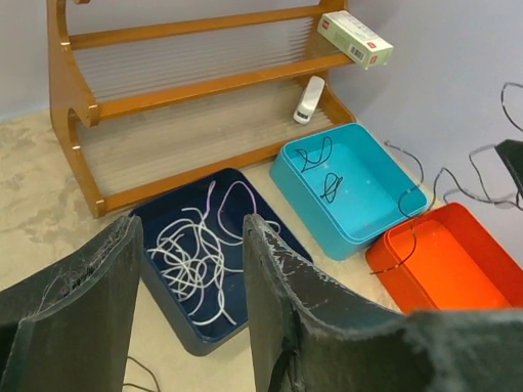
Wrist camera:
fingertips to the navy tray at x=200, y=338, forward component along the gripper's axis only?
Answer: ~8.6 cm.
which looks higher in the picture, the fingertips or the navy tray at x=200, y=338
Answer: The fingertips.
